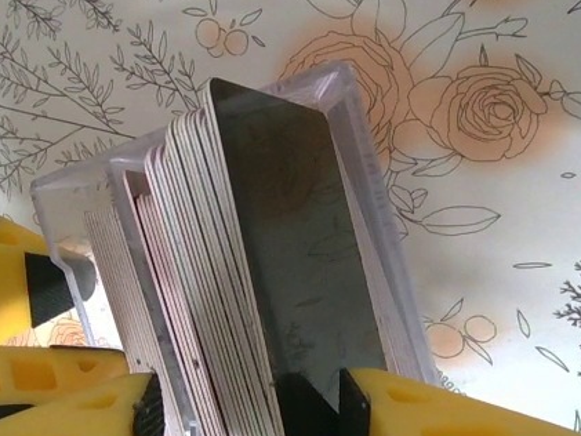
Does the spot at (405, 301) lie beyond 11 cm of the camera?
Yes.
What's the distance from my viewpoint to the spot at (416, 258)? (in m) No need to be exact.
The distance between the lens and the spot at (416, 258) is 0.16 m.
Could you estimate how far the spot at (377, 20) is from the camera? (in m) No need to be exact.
The spot at (377, 20) sits 0.15 m from the camera.
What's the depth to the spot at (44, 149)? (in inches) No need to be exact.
Along the camera's viewing axis, the spot at (44, 149) is 8 in out.
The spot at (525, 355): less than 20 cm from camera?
Yes.
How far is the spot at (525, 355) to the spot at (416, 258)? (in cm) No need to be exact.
As the crow flies, the spot at (525, 355) to the spot at (416, 258) is 4 cm.
